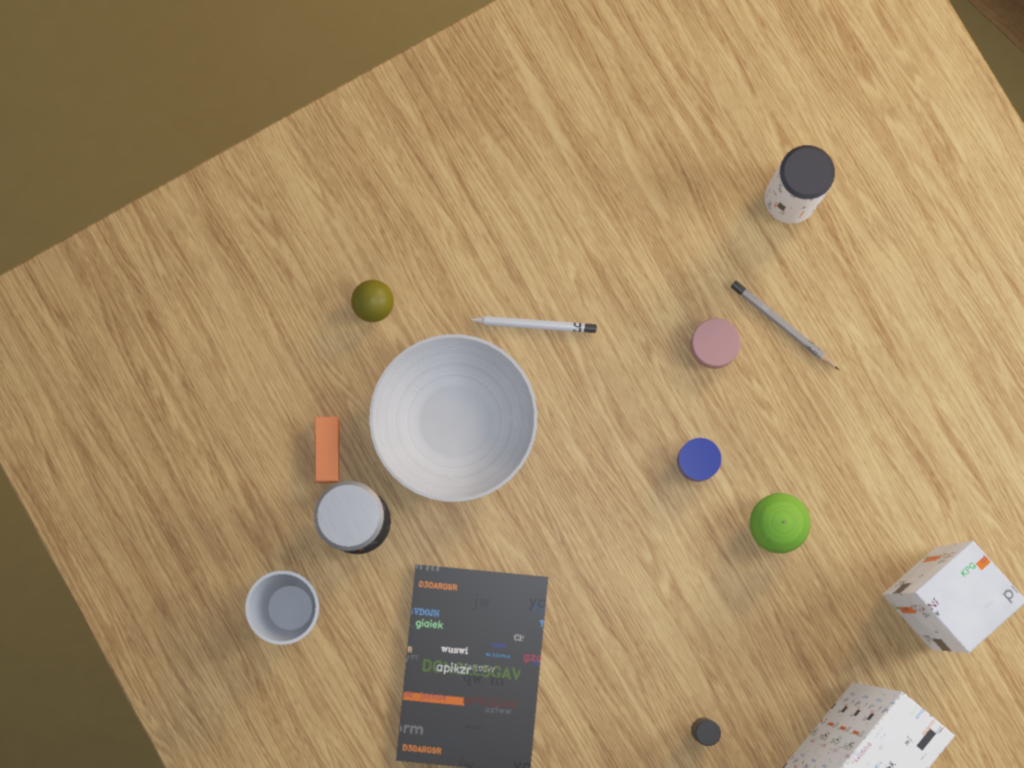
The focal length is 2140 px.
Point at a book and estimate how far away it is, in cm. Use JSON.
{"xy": [472, 668], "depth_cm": 210.5}
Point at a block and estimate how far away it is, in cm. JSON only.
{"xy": [327, 450], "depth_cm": 212.2}
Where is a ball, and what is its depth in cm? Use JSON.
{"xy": [372, 301], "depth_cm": 211.4}
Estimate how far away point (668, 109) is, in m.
2.177
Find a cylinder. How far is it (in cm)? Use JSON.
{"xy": [715, 343], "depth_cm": 212.9}
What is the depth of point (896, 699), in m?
1.836
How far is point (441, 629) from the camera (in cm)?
211.0
